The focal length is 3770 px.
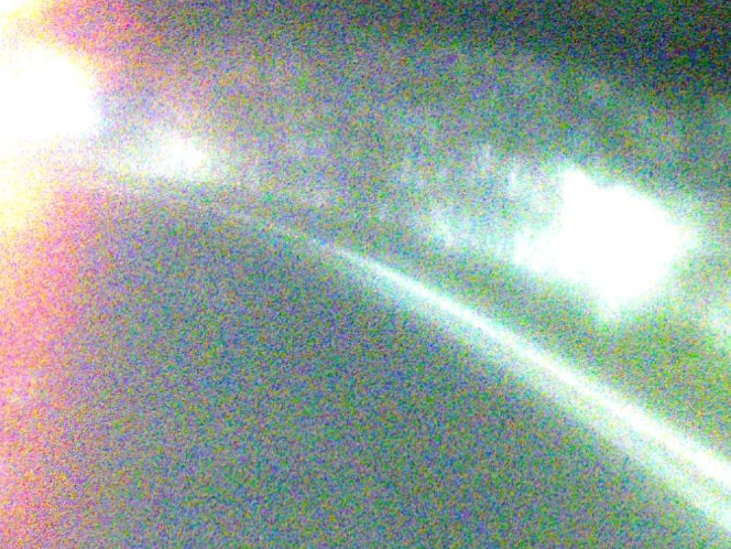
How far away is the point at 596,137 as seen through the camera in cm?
2542

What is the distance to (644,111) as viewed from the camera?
25.3m

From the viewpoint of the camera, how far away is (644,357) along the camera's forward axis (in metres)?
21.7

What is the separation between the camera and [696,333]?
23.1 meters

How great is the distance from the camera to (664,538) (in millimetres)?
13818

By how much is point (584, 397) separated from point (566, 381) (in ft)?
3.83

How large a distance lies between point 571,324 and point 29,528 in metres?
11.9

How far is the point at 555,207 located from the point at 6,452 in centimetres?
868

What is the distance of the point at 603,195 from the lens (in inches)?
998

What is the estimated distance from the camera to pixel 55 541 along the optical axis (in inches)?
544

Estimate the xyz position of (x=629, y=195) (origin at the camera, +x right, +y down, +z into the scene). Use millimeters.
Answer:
(1770, -523, 25302)

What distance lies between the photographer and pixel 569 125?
25421 millimetres

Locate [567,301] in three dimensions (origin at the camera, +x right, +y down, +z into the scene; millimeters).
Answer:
(1503, 196, 28030)

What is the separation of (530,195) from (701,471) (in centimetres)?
909

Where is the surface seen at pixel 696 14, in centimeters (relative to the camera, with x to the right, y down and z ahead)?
(406, -316, 4627)

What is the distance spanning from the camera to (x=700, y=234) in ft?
83.3
